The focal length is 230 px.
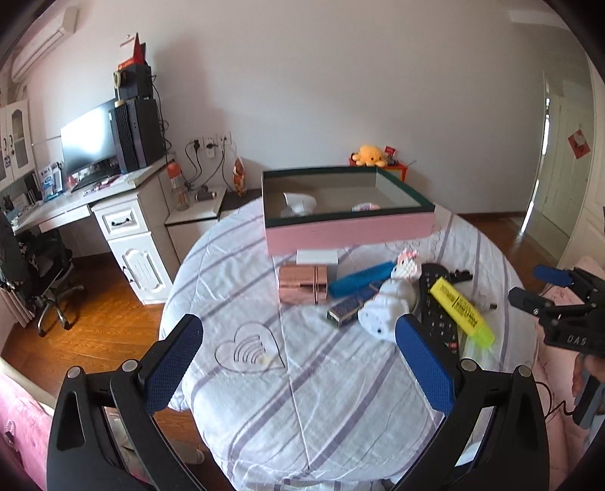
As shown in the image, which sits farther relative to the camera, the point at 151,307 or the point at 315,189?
the point at 151,307

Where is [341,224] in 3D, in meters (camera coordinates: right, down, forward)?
(0.062, -0.034, 0.323)

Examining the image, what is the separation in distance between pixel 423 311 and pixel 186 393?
255mm

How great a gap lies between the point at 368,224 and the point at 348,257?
58mm

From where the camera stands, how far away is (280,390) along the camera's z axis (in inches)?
6.80

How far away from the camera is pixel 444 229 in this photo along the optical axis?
1.239 ft

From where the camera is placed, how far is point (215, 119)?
1144 millimetres

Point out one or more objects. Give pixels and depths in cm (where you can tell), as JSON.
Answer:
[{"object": "white desk", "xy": [125, 212], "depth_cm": 81.8}, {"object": "white plush toy", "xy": [386, 306], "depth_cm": 19.3}, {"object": "office chair", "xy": [49, 287]}, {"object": "rose-gold box", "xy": [303, 283], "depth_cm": 23.7}, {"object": "blue tube", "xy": [359, 281], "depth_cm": 26.4}, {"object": "black remote", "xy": [435, 302], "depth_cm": 22.2}]

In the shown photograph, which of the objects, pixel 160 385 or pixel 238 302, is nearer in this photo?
pixel 160 385

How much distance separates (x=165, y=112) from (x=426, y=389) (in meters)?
1.55

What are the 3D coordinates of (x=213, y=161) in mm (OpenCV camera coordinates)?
(-503, -524, 1273)

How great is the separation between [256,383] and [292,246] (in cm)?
19.8

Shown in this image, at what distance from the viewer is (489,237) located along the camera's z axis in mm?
1610

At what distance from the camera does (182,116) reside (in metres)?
1.09

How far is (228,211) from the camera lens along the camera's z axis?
1176mm

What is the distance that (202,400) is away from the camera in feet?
0.54

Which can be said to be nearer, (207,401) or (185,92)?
(207,401)

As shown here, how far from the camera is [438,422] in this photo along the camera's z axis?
5.00 inches
